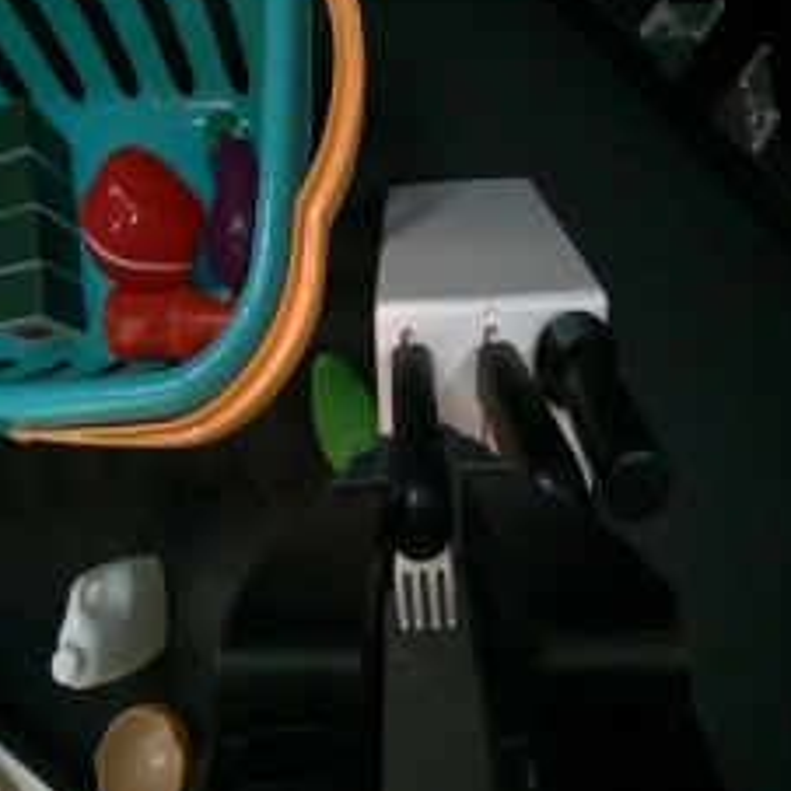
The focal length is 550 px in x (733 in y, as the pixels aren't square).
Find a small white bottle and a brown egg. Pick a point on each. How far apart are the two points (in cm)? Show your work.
Small white bottle: pixel (110, 617), depth ~ 24.4 cm
Brown egg: pixel (145, 764), depth ~ 26.1 cm
Gap in the image plane ~ 5.9 cm
Depth gap = 26.1 - 24.4 = 1.7 cm
Distance = sqrt(gap in the image plane**2 + depth gap**2) = sqrt(5.9**2 + 1.7**2) = 6.1 cm
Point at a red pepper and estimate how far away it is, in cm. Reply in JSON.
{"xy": [138, 208], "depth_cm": 25.9}
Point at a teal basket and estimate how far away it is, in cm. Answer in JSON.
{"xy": [152, 397], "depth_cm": 17.0}
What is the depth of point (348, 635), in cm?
7.2
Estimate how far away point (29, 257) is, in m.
0.268
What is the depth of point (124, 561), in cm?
26.7
